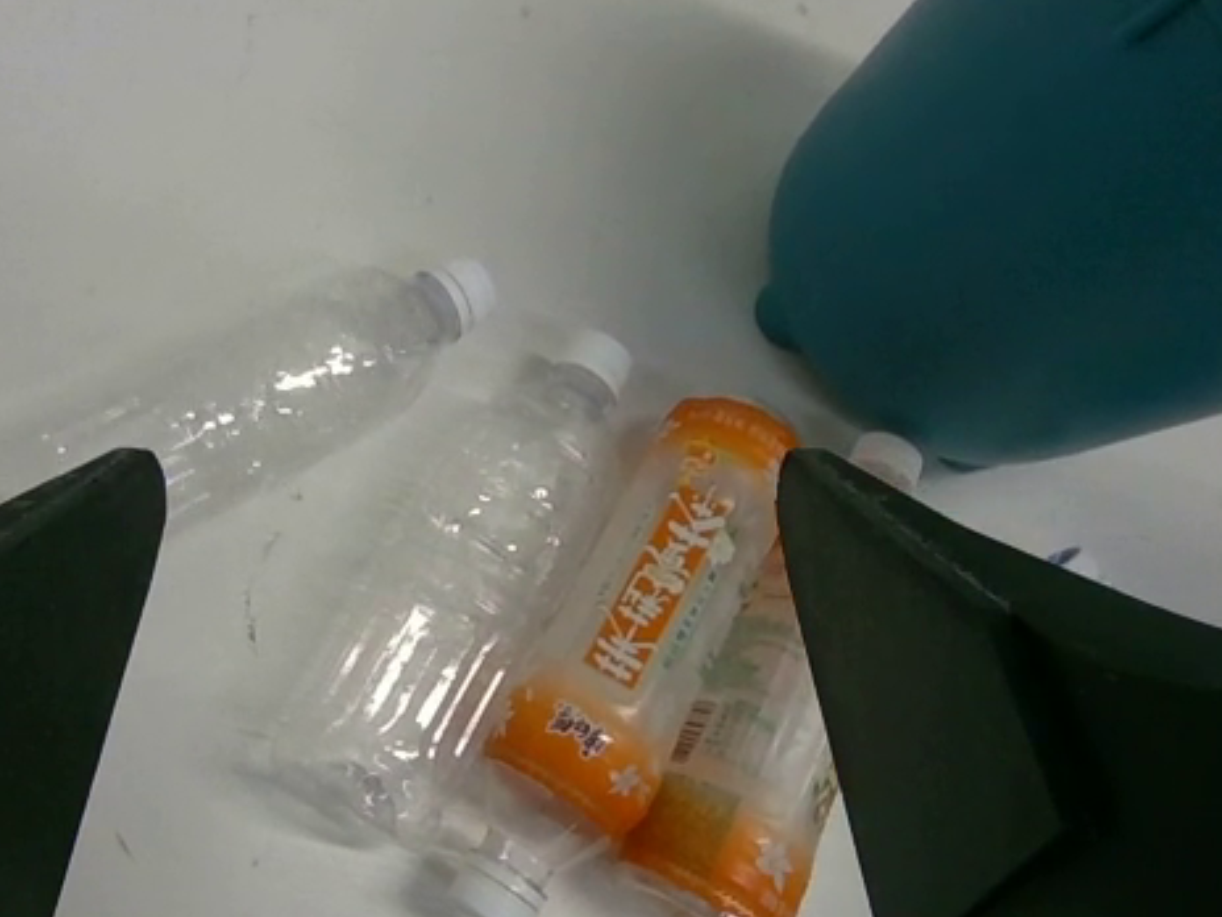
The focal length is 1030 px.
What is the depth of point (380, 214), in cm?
46.4
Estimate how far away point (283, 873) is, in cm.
35.6
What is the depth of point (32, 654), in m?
0.111
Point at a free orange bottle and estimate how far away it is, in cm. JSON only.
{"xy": [596, 704], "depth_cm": 35.0}
